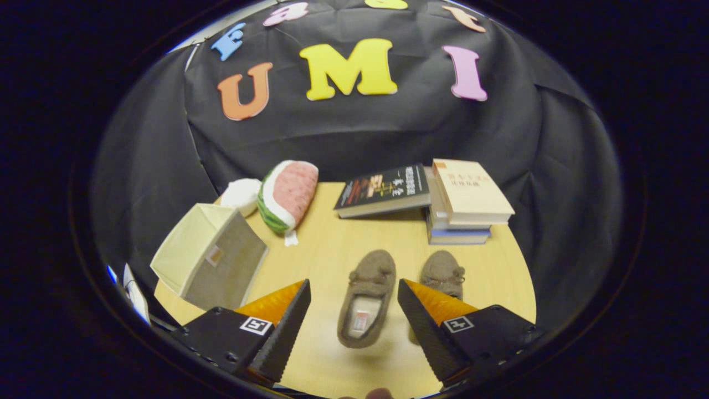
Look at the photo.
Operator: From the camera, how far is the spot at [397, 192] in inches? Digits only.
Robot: 17.5
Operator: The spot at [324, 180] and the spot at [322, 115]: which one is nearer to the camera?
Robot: spot at [322, 115]
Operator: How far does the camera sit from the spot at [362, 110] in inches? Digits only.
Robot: 23.3
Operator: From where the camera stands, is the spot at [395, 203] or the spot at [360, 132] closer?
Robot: spot at [395, 203]
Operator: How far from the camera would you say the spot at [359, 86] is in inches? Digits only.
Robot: 20.8
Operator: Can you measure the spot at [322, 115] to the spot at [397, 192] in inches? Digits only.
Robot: 18.5
